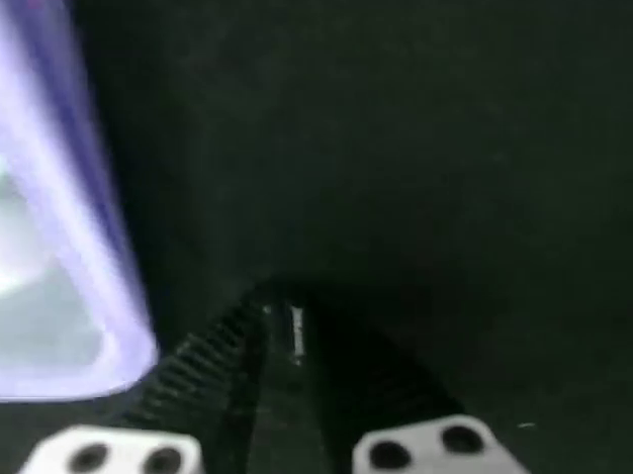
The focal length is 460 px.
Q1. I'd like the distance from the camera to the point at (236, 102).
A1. 0.099 m

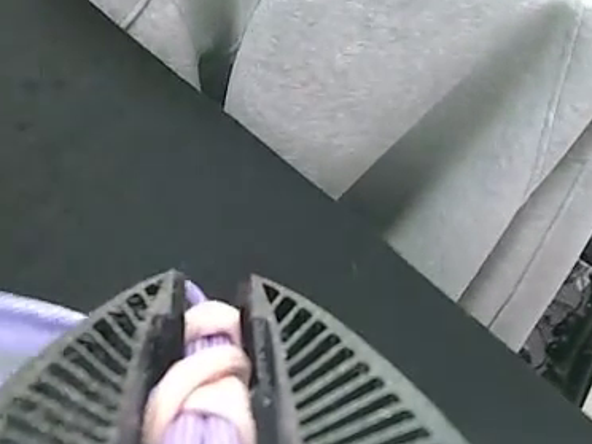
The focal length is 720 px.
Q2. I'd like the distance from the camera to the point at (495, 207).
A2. 0.590 m

